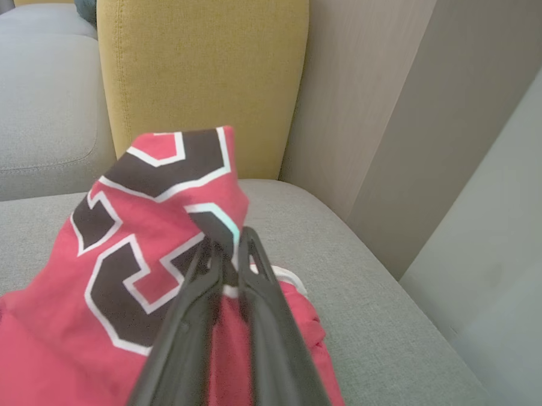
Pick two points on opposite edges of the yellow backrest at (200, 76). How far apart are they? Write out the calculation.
Actual size ≈ 29.1 cm
Endpoints: (103, 76), (300, 76)
Size in pixels = 300 - 103 = 197 px
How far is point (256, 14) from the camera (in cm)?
38.2
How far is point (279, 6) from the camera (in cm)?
38.6
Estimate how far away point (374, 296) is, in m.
0.28
